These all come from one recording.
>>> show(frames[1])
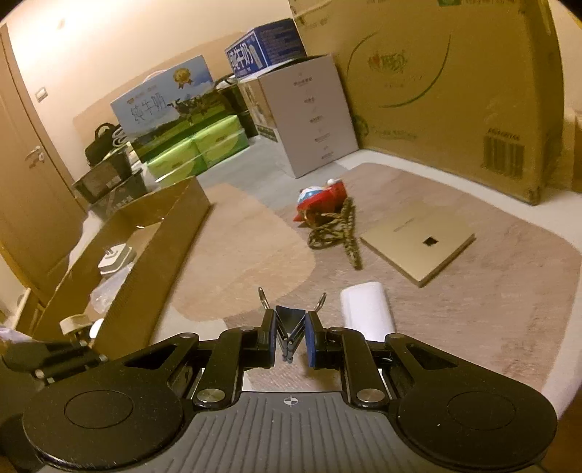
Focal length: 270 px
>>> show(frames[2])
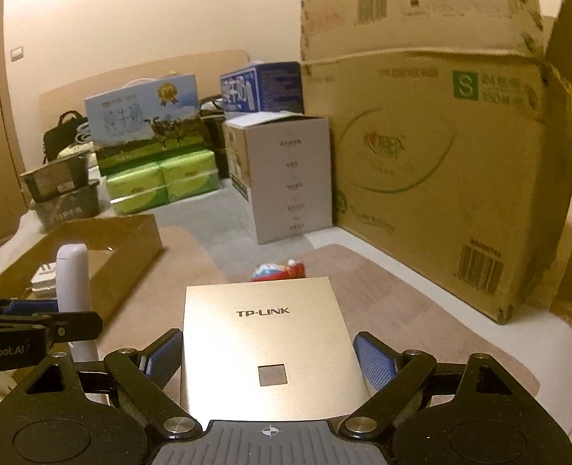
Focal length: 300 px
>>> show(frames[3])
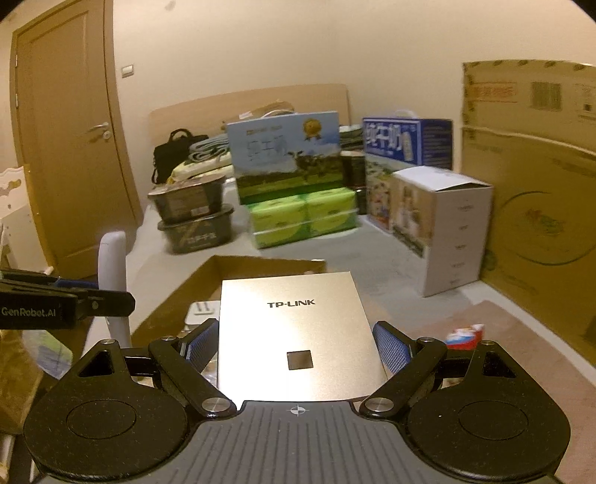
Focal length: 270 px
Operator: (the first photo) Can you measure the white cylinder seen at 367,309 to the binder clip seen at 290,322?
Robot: It's about 10.2 centimeters.
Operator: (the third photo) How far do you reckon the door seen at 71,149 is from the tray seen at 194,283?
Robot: Close to 174.4 centimeters.
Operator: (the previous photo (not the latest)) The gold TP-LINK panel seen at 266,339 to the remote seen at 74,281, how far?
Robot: That's roughly 14.3 centimeters.
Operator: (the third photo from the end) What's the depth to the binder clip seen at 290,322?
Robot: Depth: 12.2 centimeters.
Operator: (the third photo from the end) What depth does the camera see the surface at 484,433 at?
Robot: Looks like 3.6 centimeters.
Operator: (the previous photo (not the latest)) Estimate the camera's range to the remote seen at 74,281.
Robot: About 17.3 centimeters.
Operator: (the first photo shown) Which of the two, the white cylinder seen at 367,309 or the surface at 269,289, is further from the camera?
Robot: I'd go with the surface at 269,289.
